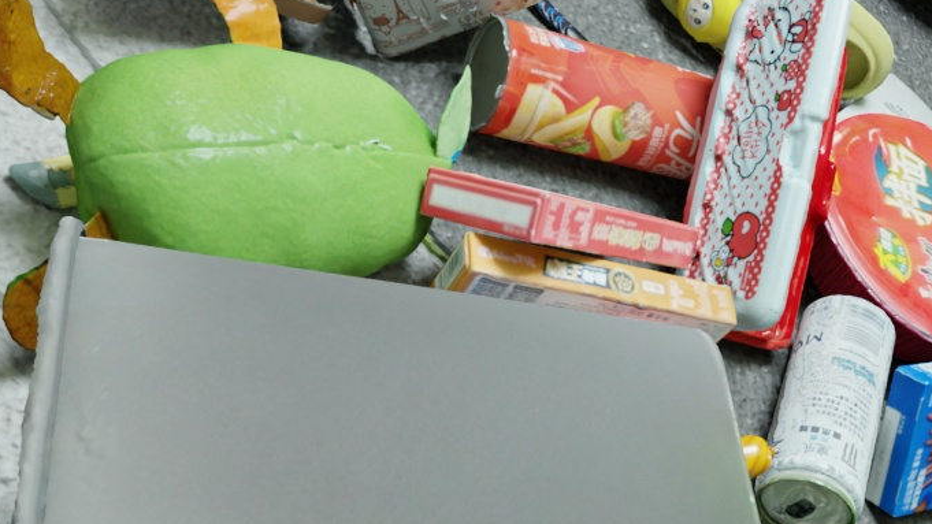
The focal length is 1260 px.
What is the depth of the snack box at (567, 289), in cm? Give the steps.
Endpoints: (447, 258), (735, 312)
True size ≈ 15.2 cm
Size in pixels = sqrt((735 - 447)^2 + (312 - 258)^2) = 293 px
Distance = focal length * true size / size in pixels = 1260 * 15.2 / 293 = 65.4 cm
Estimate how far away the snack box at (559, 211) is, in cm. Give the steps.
Endpoints: (423, 190), (697, 253)
True size ≈ 14.7 cm
Size in pixels = sqrt((697 - 423)^2 + (253 - 190)^2) = 281 px
Distance = focal length * true size / size in pixels = 1260 * 14.7 / 281 = 65.9 cm
